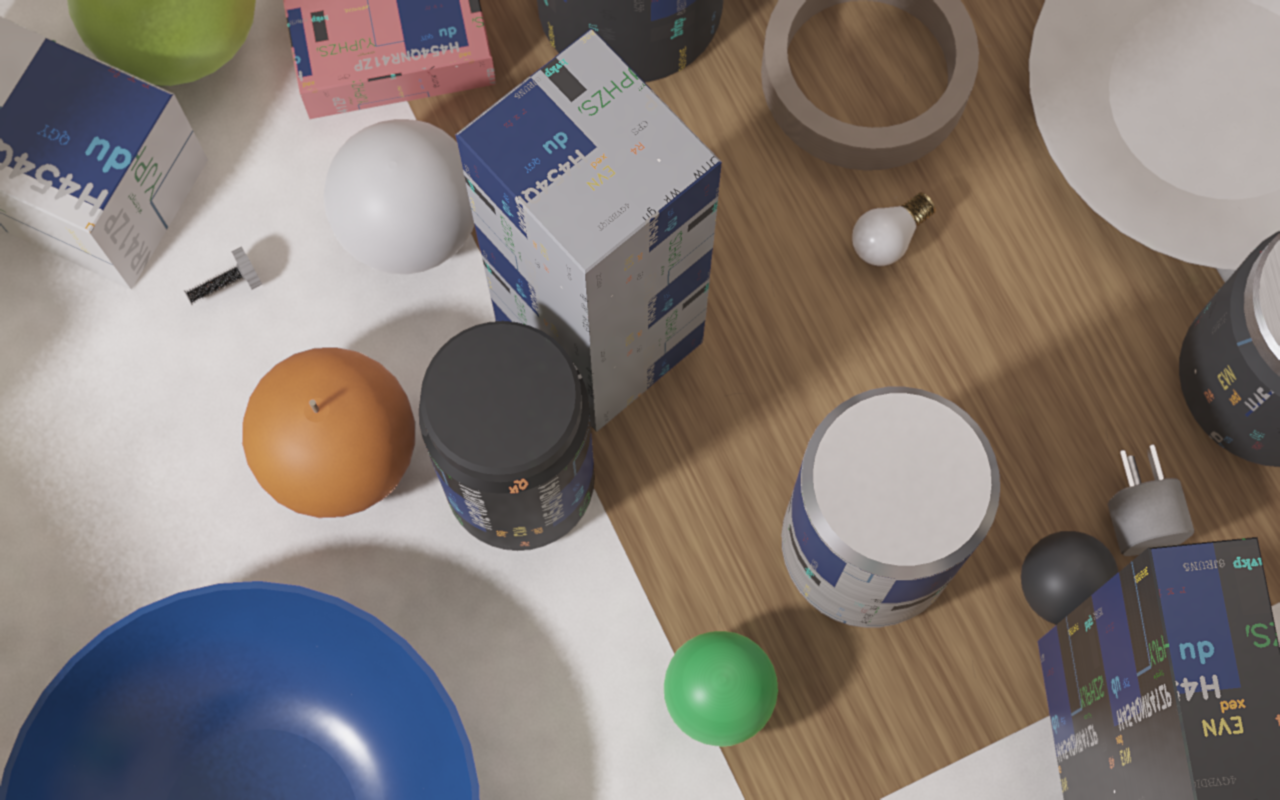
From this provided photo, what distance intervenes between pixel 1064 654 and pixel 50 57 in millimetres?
485

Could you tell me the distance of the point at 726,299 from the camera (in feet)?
2.768

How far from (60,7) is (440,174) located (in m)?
0.225

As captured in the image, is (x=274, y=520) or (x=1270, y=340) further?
(x=274, y=520)

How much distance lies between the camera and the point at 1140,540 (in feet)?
2.558

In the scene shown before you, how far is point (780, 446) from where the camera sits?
2.704 feet

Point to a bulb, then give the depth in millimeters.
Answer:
(890, 230), 827 millimeters

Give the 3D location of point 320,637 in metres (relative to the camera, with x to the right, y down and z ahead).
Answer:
(-0.129, 0.096, 0.771)

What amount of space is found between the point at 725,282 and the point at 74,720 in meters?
0.330

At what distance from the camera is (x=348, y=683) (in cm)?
77.7

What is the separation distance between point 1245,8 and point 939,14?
0.478 feet

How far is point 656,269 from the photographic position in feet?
2.287

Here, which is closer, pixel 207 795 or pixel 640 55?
pixel 207 795

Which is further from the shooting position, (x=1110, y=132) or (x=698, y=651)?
(x=1110, y=132)

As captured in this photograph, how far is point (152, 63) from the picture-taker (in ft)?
2.707

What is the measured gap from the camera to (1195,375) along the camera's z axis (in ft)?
2.642

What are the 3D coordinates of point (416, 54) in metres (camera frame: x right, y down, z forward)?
(-0.099, -0.154, 0.847)

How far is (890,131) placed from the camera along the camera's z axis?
0.841m
